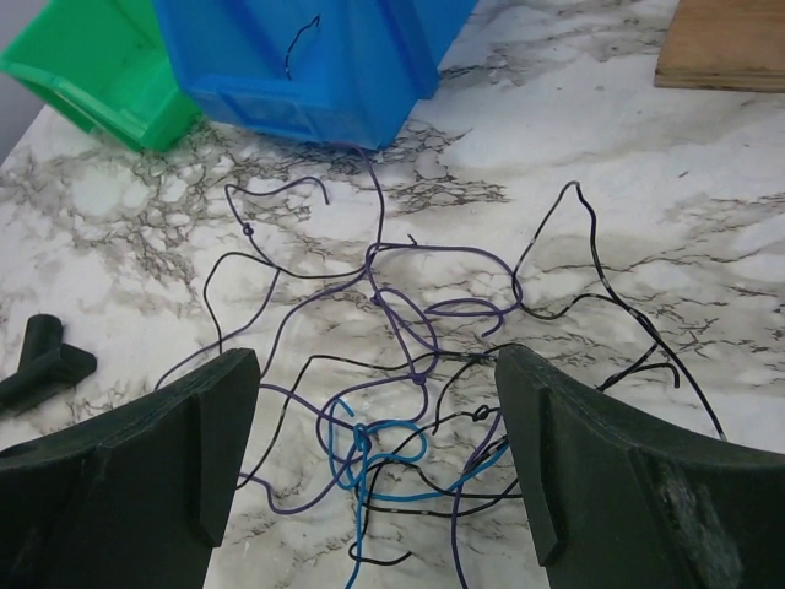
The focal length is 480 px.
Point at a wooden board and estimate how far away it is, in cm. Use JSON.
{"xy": [724, 43], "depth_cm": 22.7}
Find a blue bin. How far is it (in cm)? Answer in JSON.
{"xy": [307, 70], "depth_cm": 36.0}
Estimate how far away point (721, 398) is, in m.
0.178
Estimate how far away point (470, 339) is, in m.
0.225
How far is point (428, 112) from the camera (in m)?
0.299
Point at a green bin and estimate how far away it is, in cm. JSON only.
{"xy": [91, 55], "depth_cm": 45.1}
